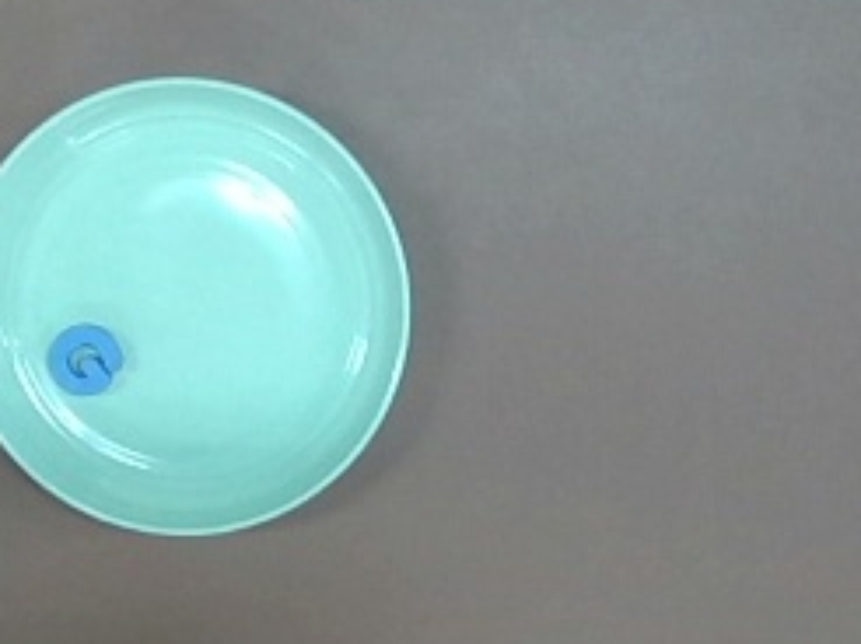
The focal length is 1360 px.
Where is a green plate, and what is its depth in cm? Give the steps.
Location: (180, 260)
Endpoints: (182, 78), (182, 533)
Apparent span = 533 - 78 = 455 px
Physical span ≈ 19.8 cm
Distance from the camera = focal length × physical span / apparent span = 1360 × 19.8 / 455 = 59.2 cm
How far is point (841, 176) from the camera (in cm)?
59.8
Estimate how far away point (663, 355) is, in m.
0.612
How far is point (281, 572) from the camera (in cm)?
63.2
